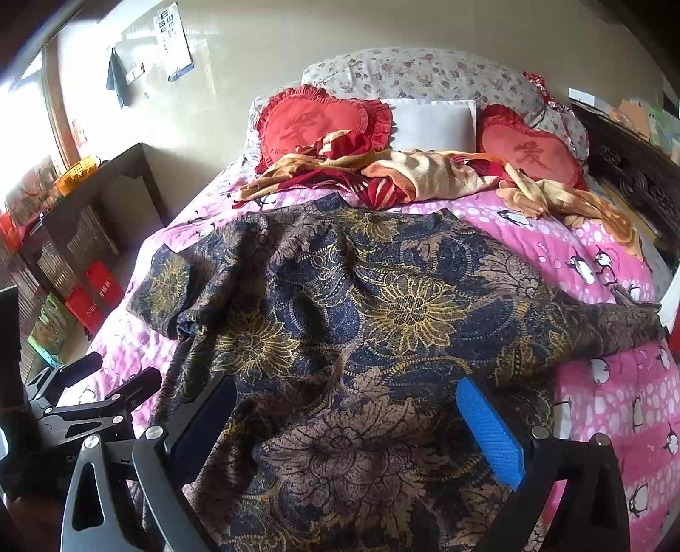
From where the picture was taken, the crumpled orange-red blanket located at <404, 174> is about 33.3 cm away.
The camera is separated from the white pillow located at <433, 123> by 58.6 cm.
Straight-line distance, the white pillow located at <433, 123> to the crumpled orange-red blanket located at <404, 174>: 44.4 cm.
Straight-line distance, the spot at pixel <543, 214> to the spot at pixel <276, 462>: 46.2 cm.
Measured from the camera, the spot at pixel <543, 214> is 29.6 cm away.
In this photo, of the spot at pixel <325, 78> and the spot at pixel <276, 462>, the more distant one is the spot at pixel <325, 78>.
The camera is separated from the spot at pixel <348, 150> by 36.8 cm.
